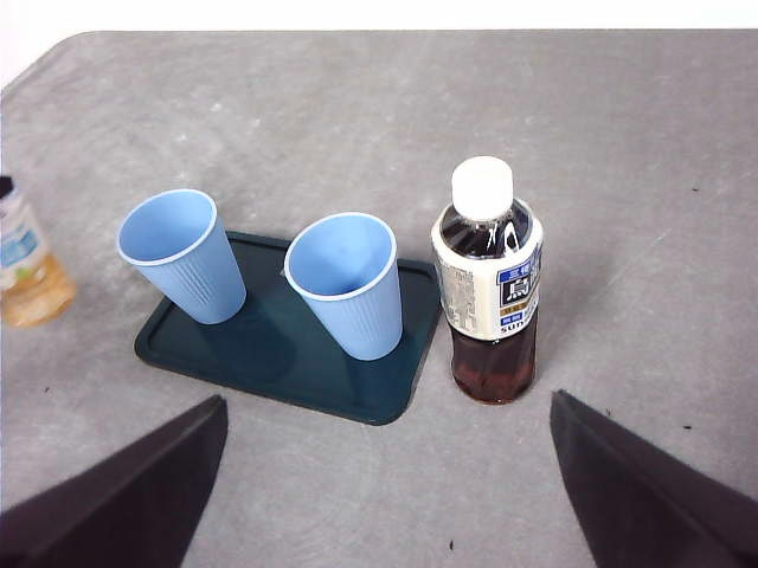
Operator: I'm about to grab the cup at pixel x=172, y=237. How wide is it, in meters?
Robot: Approx. 0.075 meters.
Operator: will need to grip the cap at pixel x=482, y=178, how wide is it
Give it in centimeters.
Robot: Approx. 3.0 centimeters.
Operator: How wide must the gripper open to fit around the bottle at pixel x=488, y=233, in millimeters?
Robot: Approx. 57 millimeters.
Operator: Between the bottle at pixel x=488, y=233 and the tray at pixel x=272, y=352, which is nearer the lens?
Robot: The bottle.
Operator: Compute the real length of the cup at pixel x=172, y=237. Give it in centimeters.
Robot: Approx. 12.0 centimeters.
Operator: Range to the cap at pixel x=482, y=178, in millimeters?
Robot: Approx. 268 millimeters.
